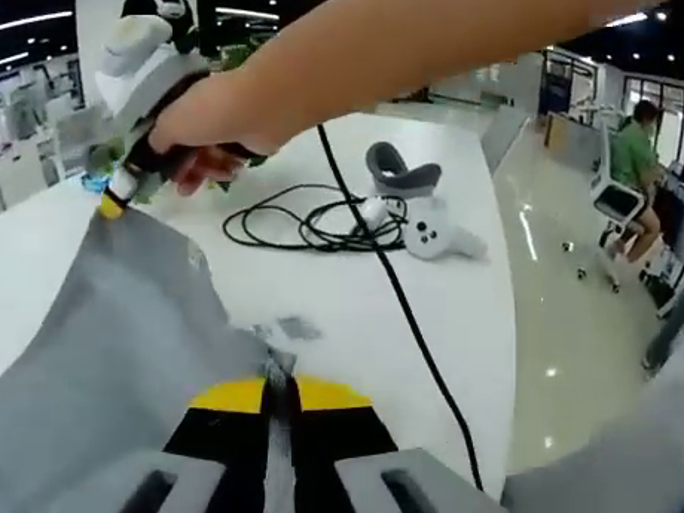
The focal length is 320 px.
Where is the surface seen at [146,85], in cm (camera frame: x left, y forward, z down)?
(13.4, 16.6, -12.1)

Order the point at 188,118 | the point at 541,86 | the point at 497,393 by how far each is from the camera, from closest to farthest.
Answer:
the point at 188,118 < the point at 497,393 < the point at 541,86

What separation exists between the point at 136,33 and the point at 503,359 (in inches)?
17.92

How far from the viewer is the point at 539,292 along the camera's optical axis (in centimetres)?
176.2

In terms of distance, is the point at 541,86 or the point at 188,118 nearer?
the point at 188,118

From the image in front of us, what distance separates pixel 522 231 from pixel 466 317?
2.44 meters

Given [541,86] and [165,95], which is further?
[541,86]

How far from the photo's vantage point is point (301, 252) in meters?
0.46

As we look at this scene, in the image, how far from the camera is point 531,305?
1.67m

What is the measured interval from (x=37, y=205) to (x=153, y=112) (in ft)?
2.60

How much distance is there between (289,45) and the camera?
0.413 feet

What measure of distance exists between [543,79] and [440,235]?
648.5 centimetres

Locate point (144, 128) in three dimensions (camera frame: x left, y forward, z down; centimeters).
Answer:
(14.3, 18.5, -9.4)

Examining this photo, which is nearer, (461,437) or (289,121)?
(289,121)

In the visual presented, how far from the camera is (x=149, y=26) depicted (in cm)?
14.6

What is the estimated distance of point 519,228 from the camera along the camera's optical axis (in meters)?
2.39

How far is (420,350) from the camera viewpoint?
32.2cm

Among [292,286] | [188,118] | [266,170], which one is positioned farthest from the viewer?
[266,170]

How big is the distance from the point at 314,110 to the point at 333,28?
4.7 centimetres

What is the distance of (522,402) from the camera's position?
46.56 inches

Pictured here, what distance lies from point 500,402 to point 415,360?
0.343 feet

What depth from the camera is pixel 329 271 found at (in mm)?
431

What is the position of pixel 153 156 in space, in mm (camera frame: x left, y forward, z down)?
(142, 200, -75)
